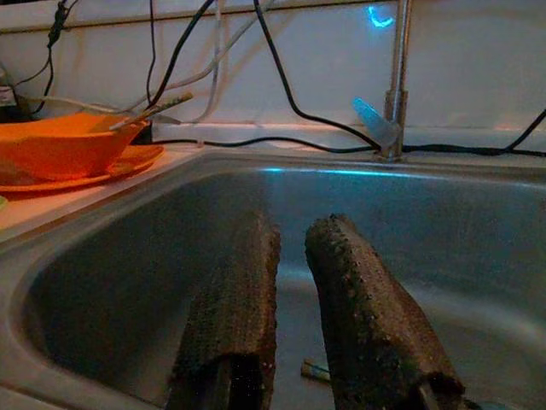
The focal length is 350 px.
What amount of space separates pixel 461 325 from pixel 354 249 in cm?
40.4

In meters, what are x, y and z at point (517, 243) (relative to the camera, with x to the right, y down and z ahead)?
(0.265, 0.044, 0.365)

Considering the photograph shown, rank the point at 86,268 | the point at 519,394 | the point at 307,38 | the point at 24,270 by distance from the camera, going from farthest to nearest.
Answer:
the point at 307,38 > the point at 519,394 > the point at 86,268 > the point at 24,270

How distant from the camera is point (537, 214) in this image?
349 mm

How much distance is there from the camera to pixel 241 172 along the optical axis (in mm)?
446

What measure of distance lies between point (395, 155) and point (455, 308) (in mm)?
199

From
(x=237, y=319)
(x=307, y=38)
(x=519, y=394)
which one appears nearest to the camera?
(x=237, y=319)

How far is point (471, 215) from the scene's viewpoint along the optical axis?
0.384 m

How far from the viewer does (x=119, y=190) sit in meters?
0.368

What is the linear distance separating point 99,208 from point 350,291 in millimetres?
306

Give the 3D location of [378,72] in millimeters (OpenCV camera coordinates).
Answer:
(143, -172, 454)

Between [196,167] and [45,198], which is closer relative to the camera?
[45,198]

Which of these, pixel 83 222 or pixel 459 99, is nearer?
pixel 83 222

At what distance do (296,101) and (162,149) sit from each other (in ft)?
0.668

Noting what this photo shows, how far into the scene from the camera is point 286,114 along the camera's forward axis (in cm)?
51.9

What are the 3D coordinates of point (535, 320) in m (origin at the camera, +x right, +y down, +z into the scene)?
(0.284, 0.127, 0.364)

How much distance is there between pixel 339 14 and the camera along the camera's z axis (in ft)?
1.454

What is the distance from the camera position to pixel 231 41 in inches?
19.22

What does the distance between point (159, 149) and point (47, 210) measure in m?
0.169

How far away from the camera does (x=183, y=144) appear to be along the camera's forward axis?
1.819 feet

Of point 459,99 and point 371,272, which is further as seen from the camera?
point 459,99

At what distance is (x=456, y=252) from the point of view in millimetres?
399

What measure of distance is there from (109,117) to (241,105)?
191 mm
